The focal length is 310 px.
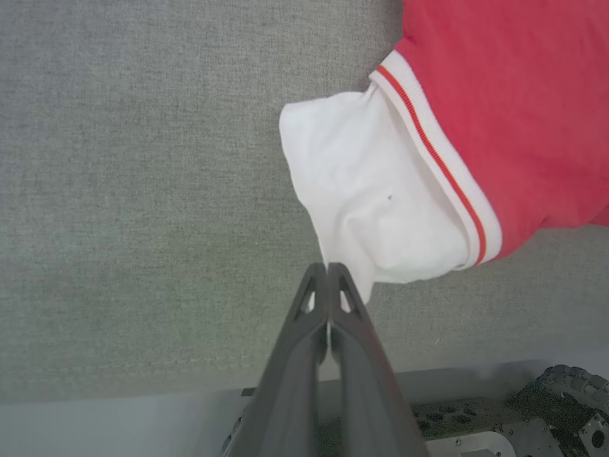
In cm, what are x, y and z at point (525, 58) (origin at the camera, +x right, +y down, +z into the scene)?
(12.3, -9.5, 15.8)

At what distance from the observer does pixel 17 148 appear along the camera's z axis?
151 mm

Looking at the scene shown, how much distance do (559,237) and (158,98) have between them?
238 millimetres

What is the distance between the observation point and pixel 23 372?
158 mm

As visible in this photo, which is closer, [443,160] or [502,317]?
[443,160]

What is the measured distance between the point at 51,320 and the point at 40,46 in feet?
0.432

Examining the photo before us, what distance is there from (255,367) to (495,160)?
15.7 cm

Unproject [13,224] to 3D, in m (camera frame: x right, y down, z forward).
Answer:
(-0.136, -0.002, 0.153)

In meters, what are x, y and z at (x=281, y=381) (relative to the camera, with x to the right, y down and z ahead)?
(-0.004, 0.030, 0.062)

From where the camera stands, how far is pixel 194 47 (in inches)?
6.03

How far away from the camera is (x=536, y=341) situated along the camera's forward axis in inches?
7.41

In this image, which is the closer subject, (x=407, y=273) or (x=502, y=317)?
(x=407, y=273)

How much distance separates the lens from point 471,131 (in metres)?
0.140

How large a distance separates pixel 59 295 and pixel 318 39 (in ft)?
0.585

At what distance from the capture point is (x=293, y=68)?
0.508ft

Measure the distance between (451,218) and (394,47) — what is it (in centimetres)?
8.6

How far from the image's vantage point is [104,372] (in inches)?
6.32

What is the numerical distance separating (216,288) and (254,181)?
0.056 metres

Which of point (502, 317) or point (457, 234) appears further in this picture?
point (502, 317)

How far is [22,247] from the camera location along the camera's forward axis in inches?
6.04

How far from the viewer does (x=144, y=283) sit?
157 mm
